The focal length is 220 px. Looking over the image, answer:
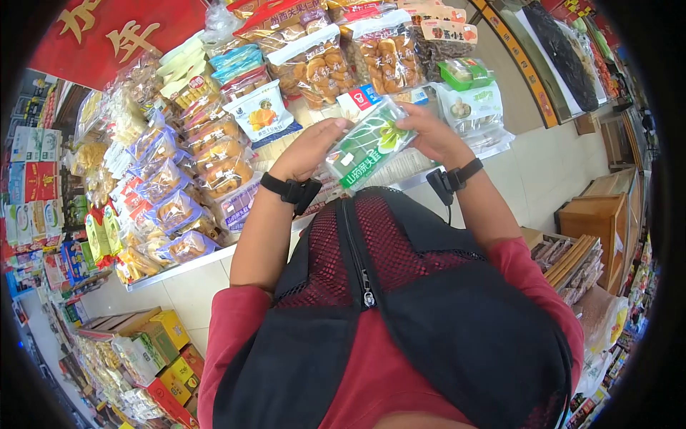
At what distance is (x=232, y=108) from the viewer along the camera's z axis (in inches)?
18.53

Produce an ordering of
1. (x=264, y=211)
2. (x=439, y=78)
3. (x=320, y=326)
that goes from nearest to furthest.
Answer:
(x=320, y=326) → (x=264, y=211) → (x=439, y=78)

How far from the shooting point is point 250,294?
28.2cm

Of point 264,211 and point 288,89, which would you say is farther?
point 288,89

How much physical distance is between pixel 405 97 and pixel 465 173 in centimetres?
30.4

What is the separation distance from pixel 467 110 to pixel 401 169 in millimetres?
249

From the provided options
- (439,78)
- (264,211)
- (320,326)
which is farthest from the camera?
(439,78)

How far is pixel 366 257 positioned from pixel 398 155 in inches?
16.23

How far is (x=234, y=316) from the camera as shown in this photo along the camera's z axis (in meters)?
0.246

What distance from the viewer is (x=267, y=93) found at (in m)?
0.466

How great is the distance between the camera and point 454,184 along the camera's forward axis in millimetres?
329

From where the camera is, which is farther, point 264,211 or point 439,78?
point 439,78

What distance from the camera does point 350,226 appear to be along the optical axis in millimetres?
287

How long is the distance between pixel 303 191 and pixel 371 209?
0.419 feet

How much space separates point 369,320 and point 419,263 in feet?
0.254

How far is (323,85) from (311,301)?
490 millimetres

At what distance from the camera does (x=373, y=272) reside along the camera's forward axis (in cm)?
21.9

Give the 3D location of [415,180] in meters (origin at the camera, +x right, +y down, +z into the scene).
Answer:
(0.227, -0.081, 0.552)

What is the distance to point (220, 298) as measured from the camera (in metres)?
0.287

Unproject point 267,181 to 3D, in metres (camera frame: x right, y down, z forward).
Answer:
(-0.098, -0.045, 0.333)

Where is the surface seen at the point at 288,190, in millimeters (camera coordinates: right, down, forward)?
(-64, -32, 333)

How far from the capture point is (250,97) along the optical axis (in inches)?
18.27

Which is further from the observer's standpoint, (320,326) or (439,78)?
(439,78)
